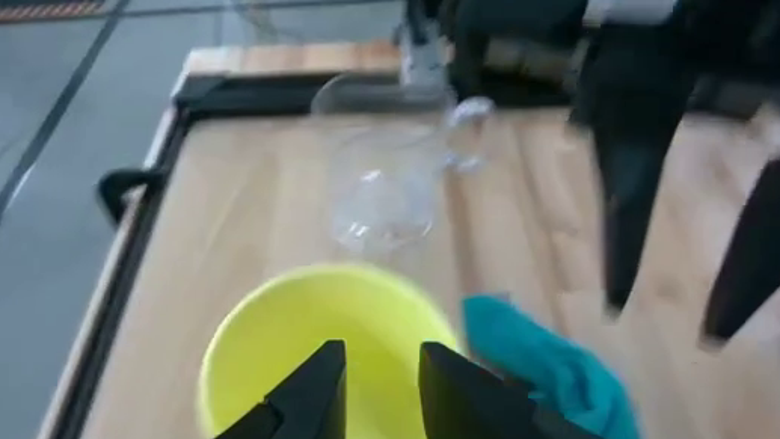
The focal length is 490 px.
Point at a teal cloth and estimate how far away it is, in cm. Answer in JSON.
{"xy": [578, 386], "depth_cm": 33.5}
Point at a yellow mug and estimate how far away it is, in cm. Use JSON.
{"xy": [350, 302], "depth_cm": 18.8}
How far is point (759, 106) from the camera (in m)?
0.152
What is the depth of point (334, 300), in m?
0.189
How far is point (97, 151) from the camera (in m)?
1.977
